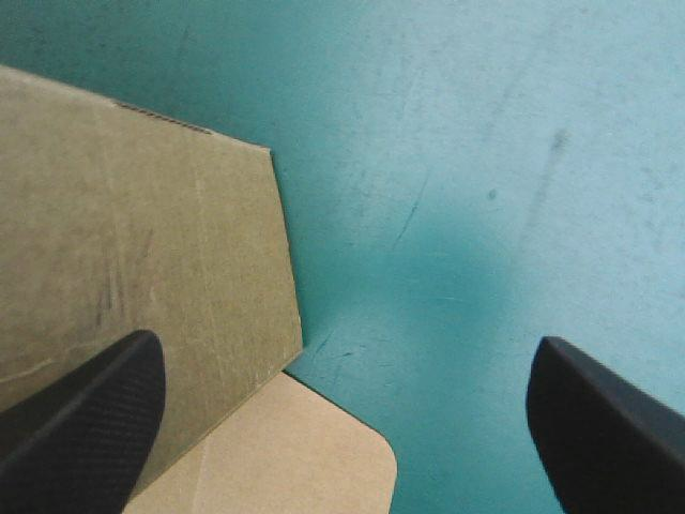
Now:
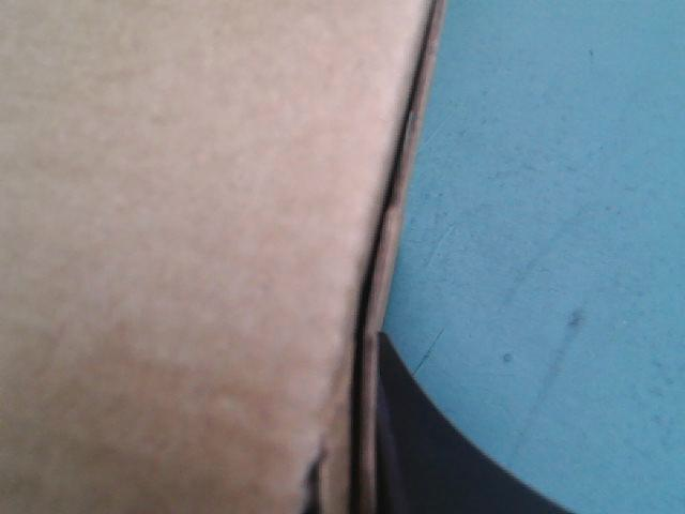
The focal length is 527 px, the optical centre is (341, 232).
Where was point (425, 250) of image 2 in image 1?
[396, 101]
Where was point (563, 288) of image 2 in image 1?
[543, 111]
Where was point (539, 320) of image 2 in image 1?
[522, 150]
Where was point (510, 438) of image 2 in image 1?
[502, 268]
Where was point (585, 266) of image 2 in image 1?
[565, 82]
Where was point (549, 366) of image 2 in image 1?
[535, 194]
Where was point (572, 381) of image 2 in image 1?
[559, 204]
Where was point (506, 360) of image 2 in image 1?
[492, 196]
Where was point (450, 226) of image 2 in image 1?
[417, 70]
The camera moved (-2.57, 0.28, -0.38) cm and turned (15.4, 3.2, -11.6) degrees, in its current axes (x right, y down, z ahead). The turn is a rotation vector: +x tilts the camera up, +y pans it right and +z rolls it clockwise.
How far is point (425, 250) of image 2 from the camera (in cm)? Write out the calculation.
Match in image 1: (396, 101)
Lens distortion: small
With the camera's turn undone = (396, 101) rotated by (-15.4, -3.2, 11.6) degrees = (376, 255)
Parallax in x = 376 − 425 = -49 px
Pixels from centre = 376 − 341 = 35 px
Depth = (focal length × move right − pixels from centre × move ahead) / parallax = (527 × (-2.57) − 35 × (-0.38)) / (-49) = (-1354.39 − (-13.3)) / (-49) = -1341.09 / (-49) = 27.4 cm
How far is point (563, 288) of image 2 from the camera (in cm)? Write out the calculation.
Match in image 1: (543, 111)
Lens distortion: small
With the camera's turn undone = (543, 111) rotated by (-15.4, -3.2, 11.6) degrees = (513, 293)
Parallax in x = 513 − 563 = -50 px
Pixels from centre = 513 − 341 = 172 px
Depth = (focal length × move right − pixels from centre × move ahead) / parallax = (527 × (-2.57) − 172 × (-0.38)) / (-50) = (-1354.39 − (-65.36)) / (-50) = -1289.03 / (-50) = 25.8 cm
